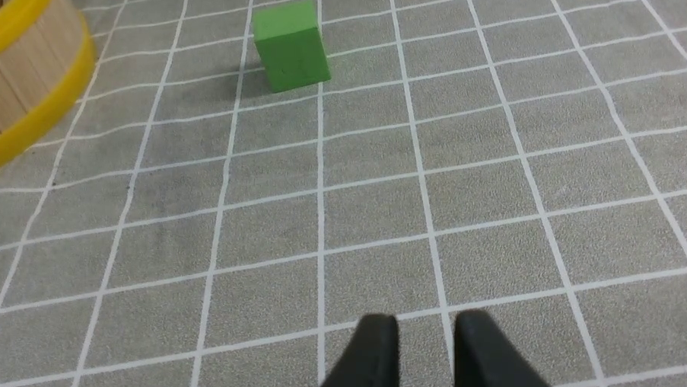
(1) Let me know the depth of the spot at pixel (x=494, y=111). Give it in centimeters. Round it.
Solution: 36 cm.
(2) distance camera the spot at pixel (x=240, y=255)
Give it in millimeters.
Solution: 319 mm.
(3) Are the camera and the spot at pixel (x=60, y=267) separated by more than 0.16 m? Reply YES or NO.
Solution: YES.
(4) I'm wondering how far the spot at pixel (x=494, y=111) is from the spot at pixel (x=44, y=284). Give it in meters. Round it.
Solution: 0.23 m.
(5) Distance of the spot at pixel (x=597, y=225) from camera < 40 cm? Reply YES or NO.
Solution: YES.
